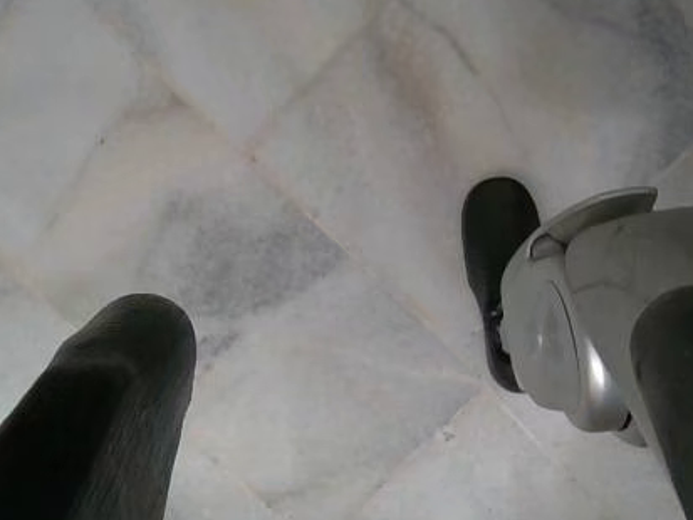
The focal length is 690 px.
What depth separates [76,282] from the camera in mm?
637

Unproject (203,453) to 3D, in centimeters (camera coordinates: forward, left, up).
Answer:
(63.8, 13.4, -18.3)

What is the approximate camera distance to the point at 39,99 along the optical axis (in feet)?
2.047

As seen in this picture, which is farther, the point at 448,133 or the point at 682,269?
the point at 448,133

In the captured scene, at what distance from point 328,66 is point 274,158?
0.091 meters

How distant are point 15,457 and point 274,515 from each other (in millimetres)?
615

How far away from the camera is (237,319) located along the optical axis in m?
0.621

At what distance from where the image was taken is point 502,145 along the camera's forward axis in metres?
0.575

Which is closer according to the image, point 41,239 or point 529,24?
point 529,24

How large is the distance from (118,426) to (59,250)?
0.616 m

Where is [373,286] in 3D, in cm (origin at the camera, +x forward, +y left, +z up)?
(60.1, -2.4, -2.3)

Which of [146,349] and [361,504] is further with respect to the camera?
[361,504]

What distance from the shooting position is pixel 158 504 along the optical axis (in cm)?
8.4

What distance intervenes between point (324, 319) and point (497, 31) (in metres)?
0.286

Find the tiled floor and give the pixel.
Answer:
(247,111)

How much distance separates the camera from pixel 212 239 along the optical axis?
24.25 inches

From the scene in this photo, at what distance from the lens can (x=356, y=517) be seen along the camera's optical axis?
2.050 ft

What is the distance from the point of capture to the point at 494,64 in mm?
570
